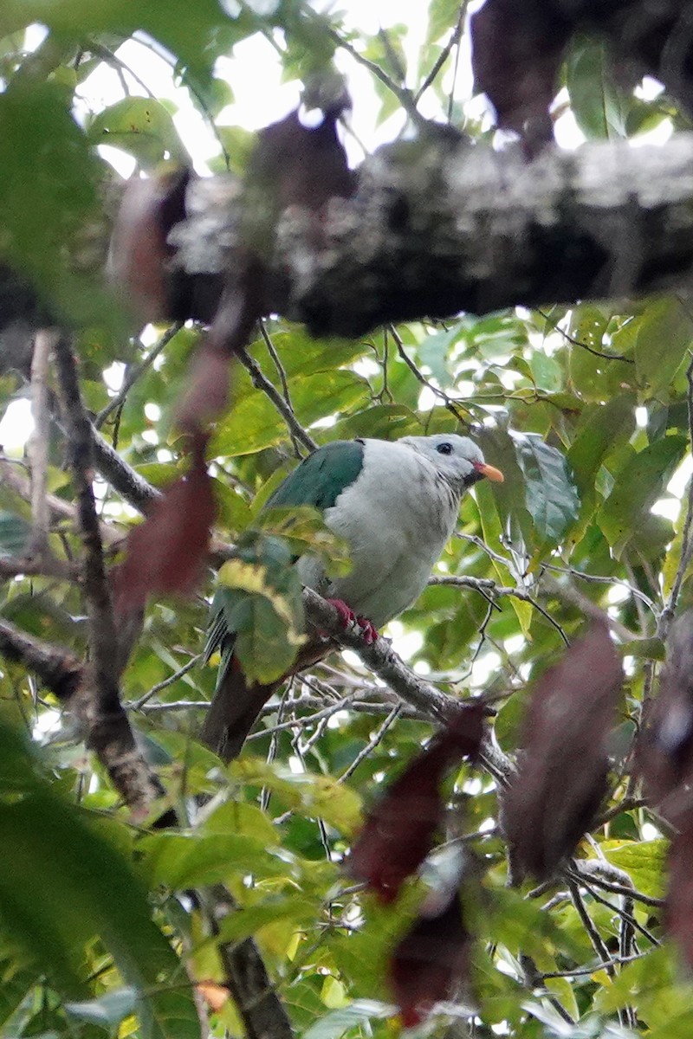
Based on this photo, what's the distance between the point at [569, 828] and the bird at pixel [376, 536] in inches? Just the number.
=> 26.2
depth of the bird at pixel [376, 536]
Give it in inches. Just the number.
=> 42.1
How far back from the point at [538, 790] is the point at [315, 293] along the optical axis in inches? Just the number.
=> 5.0
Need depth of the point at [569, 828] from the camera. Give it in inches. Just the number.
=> 16.1
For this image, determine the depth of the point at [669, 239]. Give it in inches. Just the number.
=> 20.6
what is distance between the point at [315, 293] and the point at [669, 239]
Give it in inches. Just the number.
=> 4.6
